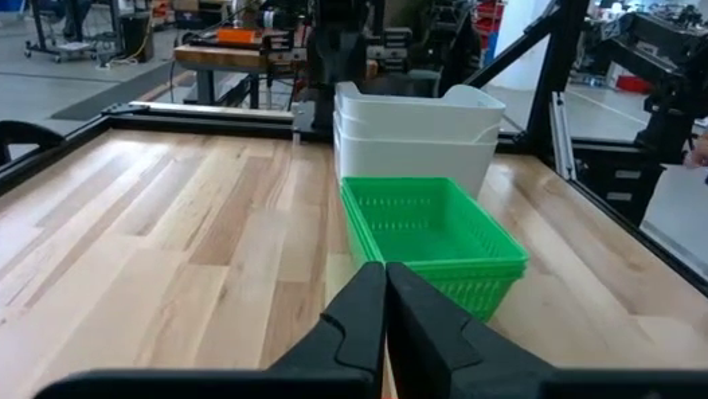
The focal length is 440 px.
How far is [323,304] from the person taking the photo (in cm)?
37.1

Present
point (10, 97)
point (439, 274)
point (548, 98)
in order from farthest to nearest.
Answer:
point (10, 97) > point (548, 98) > point (439, 274)

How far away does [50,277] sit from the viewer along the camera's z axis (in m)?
0.373

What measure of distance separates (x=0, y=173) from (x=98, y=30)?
17.993 ft

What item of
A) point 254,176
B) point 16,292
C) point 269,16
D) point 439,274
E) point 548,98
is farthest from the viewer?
point 269,16

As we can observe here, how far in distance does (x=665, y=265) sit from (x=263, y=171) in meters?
0.508

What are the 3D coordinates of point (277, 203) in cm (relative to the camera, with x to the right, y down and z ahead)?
(-9.5, 0.5, 53.7)

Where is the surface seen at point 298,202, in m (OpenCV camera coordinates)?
(-0.069, 0.003, 0.546)

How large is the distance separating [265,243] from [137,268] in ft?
0.400

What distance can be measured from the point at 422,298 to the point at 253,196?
491 mm

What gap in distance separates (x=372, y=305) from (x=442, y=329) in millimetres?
14

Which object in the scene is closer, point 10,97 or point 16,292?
point 16,292

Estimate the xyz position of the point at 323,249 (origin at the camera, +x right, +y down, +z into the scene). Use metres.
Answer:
(-0.032, 0.052, 0.451)

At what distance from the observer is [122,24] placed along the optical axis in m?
4.778

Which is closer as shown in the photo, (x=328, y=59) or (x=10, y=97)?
(x=328, y=59)

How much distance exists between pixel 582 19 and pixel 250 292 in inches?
25.91

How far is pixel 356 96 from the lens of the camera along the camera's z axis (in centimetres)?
54.3

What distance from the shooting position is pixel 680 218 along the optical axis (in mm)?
2757

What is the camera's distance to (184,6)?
4626 millimetres

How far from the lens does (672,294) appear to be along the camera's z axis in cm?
42.0

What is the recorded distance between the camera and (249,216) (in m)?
0.502

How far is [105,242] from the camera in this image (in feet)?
1.404

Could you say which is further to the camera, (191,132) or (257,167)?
(191,132)
